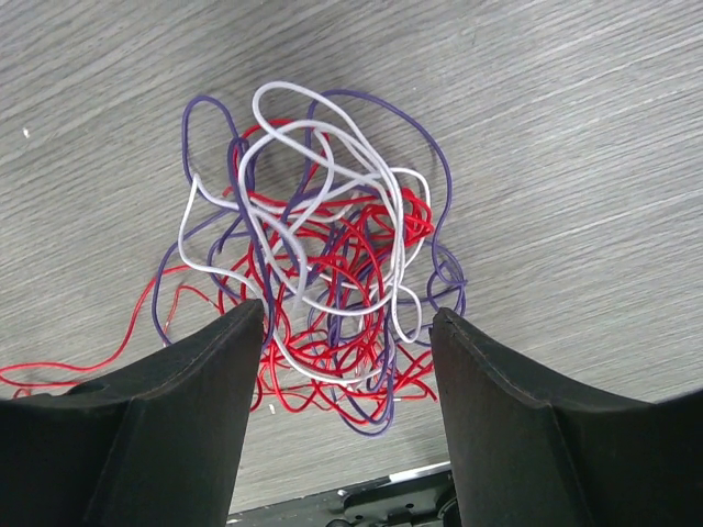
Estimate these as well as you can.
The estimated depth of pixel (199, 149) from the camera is 0.186m.
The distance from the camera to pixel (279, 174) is 0.193m.
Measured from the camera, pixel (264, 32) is 0.164m away.
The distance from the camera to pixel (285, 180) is 0.194m.
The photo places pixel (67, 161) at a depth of 0.188m.
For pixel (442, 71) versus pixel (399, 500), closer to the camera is pixel (442, 71).
